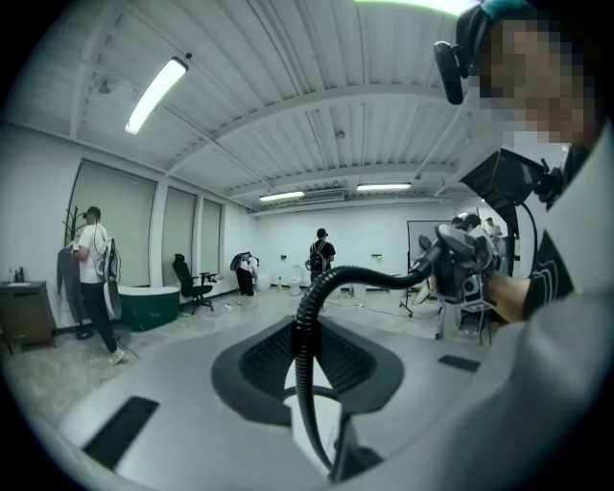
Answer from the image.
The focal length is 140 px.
The distance from the camera to pixel (227,211) is 3.63 m.
Pixel (270,245) has a depth from the camera of 4.63 m.
The vector from pixel (404,305) to pixel (227,211) has a length of 4.69 m.
